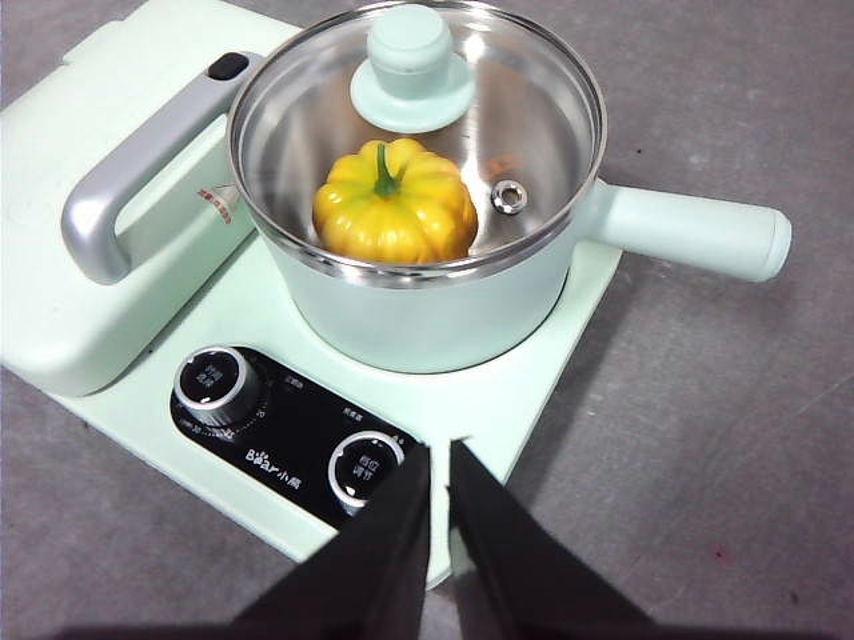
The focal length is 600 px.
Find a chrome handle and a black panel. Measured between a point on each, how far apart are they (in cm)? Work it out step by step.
Chrome handle: pixel (127, 187), depth ≈ 26.8 cm
Black panel: pixel (287, 447), depth ≈ 27.4 cm
Difference across the image ≈ 13.6 cm
Depth difference = 27.4 - 26.8 = 0.6 cm
Distance = √(difference across the image² + depth difference²) = √(13.6² + 0.6²) = 13.6 cm
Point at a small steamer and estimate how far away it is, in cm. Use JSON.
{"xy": [427, 307], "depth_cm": 23.6}
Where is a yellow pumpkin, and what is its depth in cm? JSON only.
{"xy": [395, 203], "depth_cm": 28.0}
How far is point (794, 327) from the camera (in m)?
0.358
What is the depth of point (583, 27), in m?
0.507
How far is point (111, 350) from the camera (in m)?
0.283
